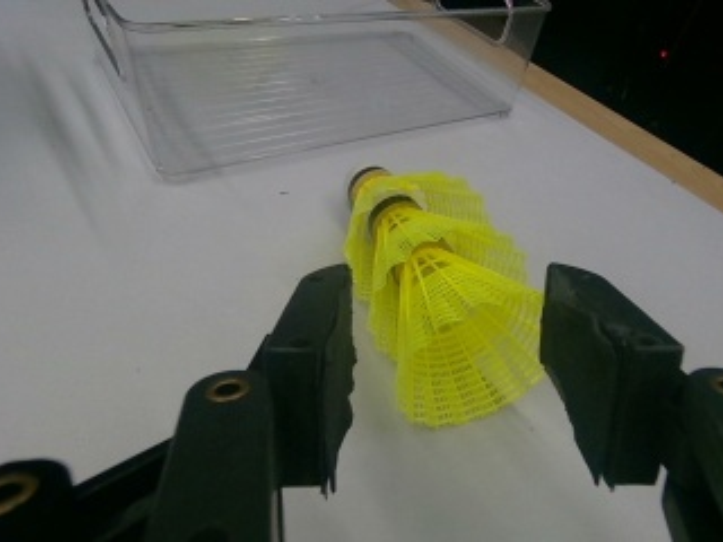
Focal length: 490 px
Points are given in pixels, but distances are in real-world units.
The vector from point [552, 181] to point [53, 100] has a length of thirty centimetres.
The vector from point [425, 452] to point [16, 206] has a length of twenty-one centimetres.
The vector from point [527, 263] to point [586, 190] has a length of nine centimetres.
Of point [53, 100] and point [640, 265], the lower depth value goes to point [640, 265].
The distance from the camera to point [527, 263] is twenty-five centimetres.
